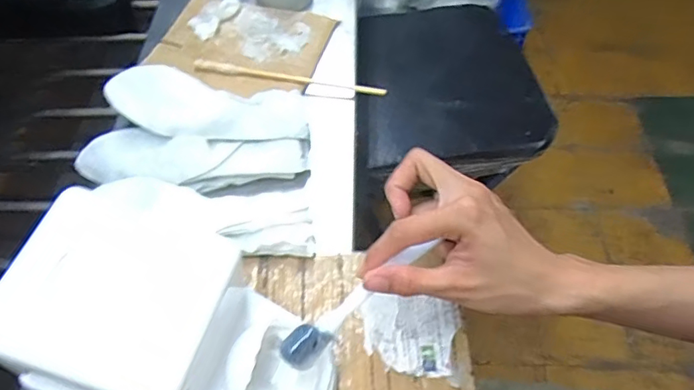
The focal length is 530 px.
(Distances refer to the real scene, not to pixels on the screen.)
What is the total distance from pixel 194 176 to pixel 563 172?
1.256m

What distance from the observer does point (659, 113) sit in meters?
1.562

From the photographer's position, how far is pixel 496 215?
333 mm

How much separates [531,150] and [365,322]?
0.500 metres

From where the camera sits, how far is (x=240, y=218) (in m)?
0.434

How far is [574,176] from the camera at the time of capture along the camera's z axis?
4.787ft

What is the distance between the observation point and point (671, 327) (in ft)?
1.086

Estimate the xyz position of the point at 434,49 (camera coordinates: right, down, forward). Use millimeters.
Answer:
(144, -241, 870)

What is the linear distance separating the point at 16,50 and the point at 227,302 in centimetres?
52.7

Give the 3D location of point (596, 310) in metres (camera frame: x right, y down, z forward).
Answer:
(0.156, 0.072, 0.329)

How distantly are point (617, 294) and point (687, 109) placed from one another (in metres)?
1.534

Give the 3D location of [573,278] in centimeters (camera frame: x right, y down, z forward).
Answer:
(14.2, 5.3, 33.0)

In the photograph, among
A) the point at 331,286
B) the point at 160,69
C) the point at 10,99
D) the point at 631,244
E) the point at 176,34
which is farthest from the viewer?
the point at 631,244

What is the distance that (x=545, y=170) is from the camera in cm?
146.0

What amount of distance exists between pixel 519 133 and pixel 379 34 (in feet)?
0.962

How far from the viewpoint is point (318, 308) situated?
0.402 m

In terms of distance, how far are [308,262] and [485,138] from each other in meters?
0.462

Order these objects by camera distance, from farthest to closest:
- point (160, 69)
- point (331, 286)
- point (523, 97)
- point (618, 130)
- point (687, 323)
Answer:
point (618, 130) → point (523, 97) → point (160, 69) → point (331, 286) → point (687, 323)

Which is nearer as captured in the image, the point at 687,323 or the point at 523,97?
the point at 687,323

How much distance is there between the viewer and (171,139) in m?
0.447

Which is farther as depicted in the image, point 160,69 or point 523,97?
point 523,97

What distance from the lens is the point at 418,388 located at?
0.367 meters

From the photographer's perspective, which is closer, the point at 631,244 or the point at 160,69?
the point at 160,69
